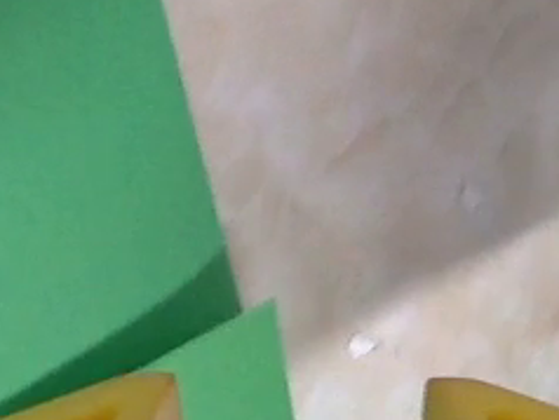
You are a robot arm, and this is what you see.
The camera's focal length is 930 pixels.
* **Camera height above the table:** 13 cm
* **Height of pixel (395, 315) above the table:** 0 cm
